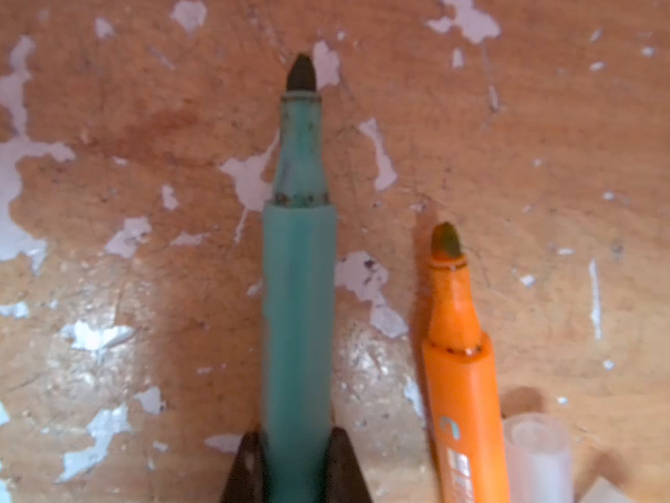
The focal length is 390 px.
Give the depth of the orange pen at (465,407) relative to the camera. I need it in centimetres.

approx. 9.3 centimetres

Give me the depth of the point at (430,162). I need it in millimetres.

approx. 91 millimetres

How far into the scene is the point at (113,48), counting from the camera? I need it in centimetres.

approx. 7.0 centimetres

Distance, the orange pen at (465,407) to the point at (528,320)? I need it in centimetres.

approx. 2.9 centimetres

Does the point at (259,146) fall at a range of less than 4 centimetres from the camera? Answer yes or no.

no

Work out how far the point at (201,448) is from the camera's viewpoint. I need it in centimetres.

approx. 9.5 centimetres

